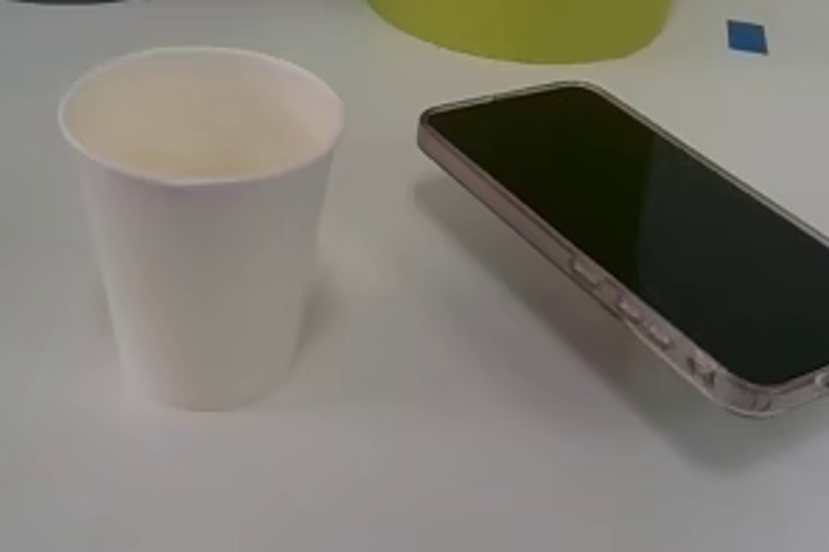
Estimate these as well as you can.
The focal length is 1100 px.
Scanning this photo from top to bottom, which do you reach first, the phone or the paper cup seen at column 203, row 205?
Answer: the paper cup
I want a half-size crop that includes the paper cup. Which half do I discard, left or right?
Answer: right
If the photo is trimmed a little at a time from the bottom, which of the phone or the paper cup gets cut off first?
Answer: the phone
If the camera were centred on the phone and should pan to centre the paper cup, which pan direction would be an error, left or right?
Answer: right
